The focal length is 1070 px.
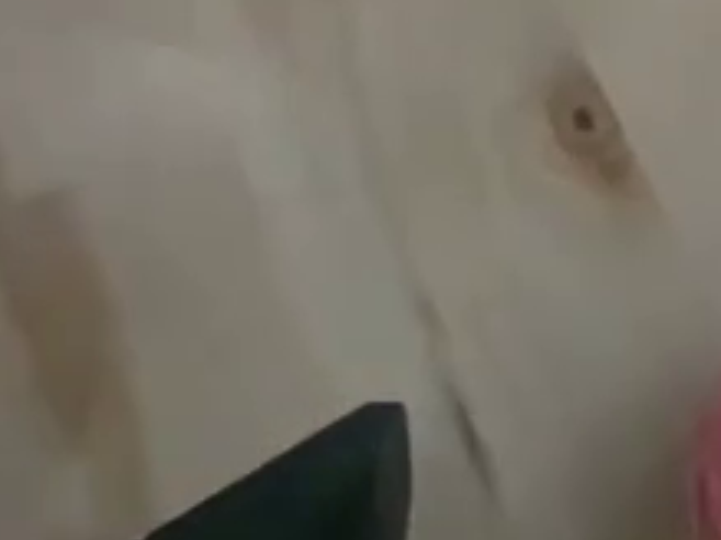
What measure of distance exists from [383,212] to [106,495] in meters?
0.044

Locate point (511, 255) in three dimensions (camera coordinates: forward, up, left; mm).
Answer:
(127, 2, -18)

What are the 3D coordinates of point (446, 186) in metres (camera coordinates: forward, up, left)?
(0.132, 0.010, -0.011)

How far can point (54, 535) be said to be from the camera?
12.9 centimetres

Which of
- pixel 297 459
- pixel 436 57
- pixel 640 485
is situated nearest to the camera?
pixel 297 459

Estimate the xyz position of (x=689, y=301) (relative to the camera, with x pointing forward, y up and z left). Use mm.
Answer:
(120, -4, -38)

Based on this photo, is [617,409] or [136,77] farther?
[136,77]

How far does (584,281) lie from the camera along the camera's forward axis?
0.407ft

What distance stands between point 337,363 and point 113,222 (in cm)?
3.3

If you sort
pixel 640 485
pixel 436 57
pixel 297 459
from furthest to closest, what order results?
pixel 436 57 > pixel 640 485 > pixel 297 459

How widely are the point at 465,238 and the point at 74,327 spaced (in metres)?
0.047

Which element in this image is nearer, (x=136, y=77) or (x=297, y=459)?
(x=297, y=459)

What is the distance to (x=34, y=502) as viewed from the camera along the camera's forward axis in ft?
0.430

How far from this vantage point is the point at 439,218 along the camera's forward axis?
0.428ft

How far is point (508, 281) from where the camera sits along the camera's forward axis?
0.414 feet

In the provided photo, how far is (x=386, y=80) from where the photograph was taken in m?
0.138

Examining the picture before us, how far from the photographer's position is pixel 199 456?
0.421ft

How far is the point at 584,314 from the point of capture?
0.123m

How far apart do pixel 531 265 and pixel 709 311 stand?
0.022 m

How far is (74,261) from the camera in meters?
0.139

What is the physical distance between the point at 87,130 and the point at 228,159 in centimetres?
1.9

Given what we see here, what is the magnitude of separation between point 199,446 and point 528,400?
0.123ft
